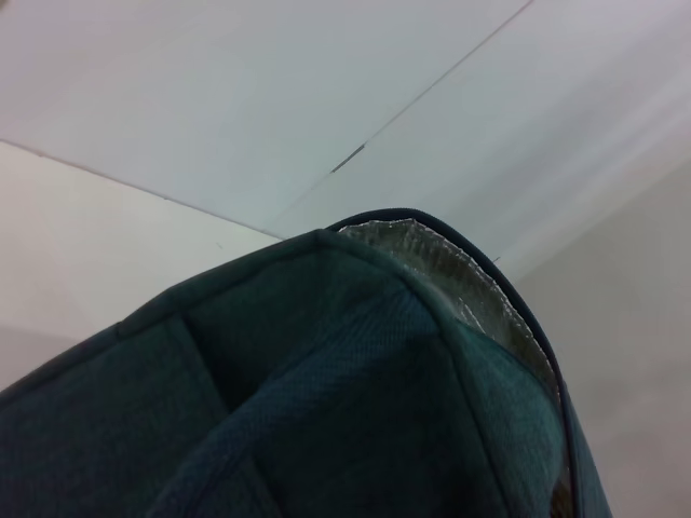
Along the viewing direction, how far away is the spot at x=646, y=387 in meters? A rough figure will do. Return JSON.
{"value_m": 1.6}
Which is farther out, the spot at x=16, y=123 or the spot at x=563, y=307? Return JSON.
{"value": "spot at x=563, y=307"}
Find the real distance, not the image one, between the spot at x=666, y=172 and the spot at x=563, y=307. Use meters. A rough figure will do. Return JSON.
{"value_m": 0.4}
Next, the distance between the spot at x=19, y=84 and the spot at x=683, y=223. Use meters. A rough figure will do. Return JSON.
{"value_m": 1.6}
